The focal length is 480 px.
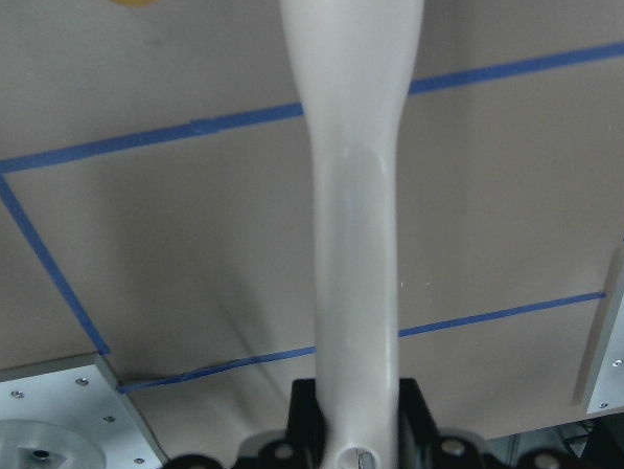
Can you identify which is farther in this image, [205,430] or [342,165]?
[205,430]

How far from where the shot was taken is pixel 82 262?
377 millimetres

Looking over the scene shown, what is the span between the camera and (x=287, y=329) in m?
0.45

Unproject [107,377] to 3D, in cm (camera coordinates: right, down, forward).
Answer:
(-18.5, 12.9, 44.2)

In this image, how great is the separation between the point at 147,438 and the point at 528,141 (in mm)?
460

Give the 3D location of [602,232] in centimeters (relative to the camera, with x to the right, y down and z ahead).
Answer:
(25.8, -0.1, 42.2)

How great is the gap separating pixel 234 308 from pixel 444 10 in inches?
11.10

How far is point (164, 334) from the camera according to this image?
433 mm

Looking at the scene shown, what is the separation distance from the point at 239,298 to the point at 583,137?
0.993 ft

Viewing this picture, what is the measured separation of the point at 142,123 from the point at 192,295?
0.15 m

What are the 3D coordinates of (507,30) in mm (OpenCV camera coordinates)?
(126, -131, 306)

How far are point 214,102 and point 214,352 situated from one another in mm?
242

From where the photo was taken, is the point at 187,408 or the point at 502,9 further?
the point at 187,408

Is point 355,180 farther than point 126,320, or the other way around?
point 126,320

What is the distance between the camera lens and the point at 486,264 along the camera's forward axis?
0.43 metres

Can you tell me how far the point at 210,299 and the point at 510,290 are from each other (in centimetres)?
27.6

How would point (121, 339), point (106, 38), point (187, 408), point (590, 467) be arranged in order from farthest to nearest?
1. point (187, 408)
2. point (121, 339)
3. point (106, 38)
4. point (590, 467)

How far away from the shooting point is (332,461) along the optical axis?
14.5cm

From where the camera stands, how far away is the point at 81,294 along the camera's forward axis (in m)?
0.40

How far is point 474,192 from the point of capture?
37.9 centimetres

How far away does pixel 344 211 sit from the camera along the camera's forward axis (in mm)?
146

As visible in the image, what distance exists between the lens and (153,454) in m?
0.52

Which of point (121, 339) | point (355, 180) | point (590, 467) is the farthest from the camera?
point (121, 339)
